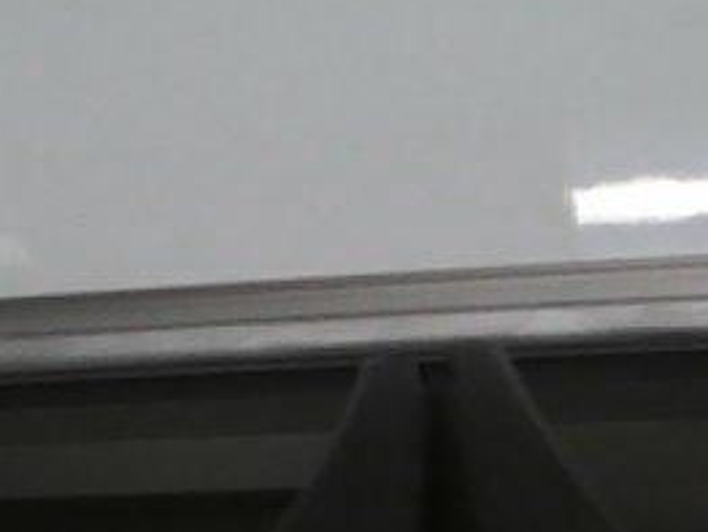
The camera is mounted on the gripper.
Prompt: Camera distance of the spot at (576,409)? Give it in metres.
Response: 0.331

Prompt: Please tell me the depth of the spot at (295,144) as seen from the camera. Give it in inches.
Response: 13.0

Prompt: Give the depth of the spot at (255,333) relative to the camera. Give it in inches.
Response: 13.0

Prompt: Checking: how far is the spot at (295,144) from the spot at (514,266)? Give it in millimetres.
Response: 62

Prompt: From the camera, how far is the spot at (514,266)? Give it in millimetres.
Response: 316

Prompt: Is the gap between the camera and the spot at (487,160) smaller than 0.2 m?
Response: No

